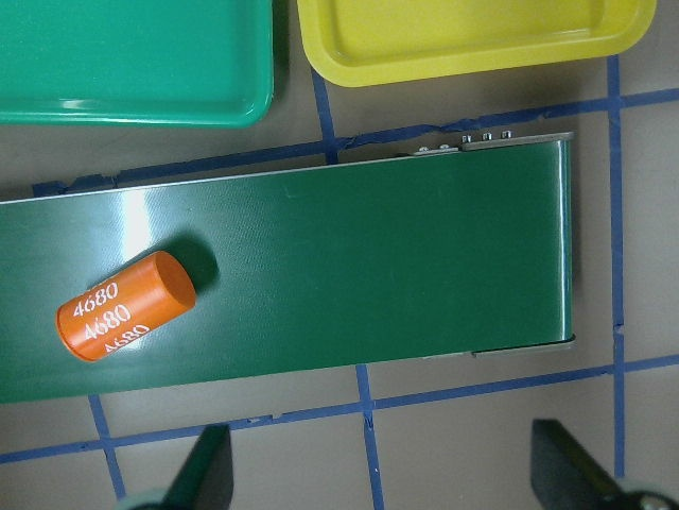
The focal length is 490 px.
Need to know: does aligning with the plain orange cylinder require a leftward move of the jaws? Yes
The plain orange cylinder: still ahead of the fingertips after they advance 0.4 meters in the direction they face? No
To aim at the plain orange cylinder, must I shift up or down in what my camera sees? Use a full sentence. In this camera frame, the fingers aim at the plain orange cylinder once they move up.
